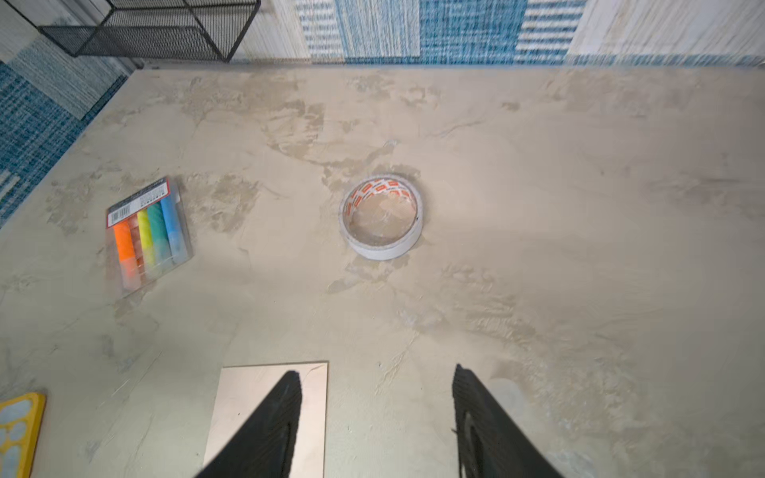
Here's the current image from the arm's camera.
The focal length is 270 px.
measured depth of the tape roll at (381, 216): 12.3 in
the envelope at (244, 393) range from camera: 10.1 in
the envelope at (244, 393) left/right from fingers: left: 4.9 in
the tape roll at (381, 216) lateral offset: right: 0.3 in
